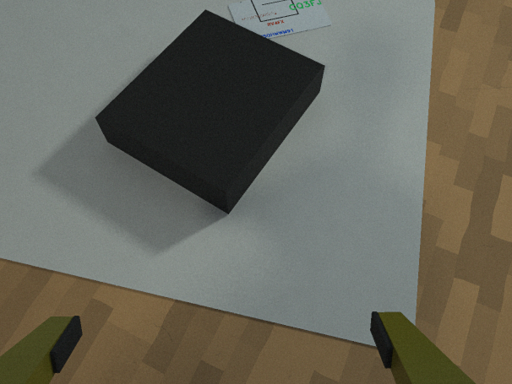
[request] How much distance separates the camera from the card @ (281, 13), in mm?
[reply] 415
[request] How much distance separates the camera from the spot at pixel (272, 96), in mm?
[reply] 327
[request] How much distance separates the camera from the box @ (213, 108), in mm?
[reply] 322
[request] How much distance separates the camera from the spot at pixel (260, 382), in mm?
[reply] 267
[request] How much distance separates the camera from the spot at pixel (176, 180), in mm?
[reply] 322
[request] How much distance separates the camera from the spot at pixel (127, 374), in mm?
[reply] 268
